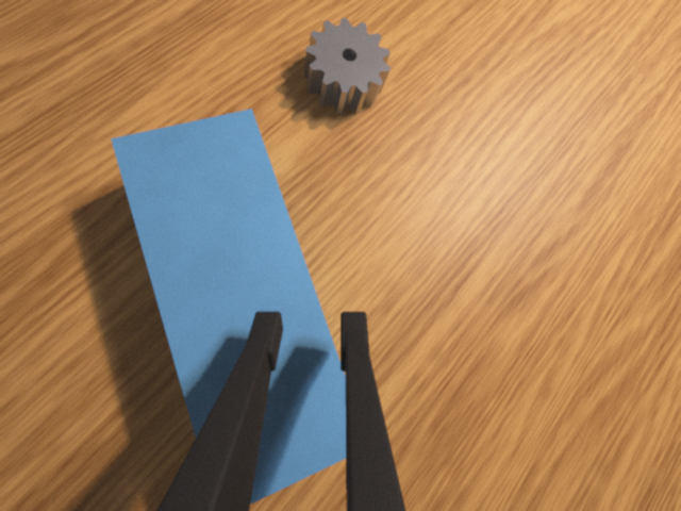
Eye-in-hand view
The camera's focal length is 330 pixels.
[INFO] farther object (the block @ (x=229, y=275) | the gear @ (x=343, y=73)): the gear
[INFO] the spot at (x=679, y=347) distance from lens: 19.8cm
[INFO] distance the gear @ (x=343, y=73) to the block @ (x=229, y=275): 12.2cm
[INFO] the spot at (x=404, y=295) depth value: 17.5cm
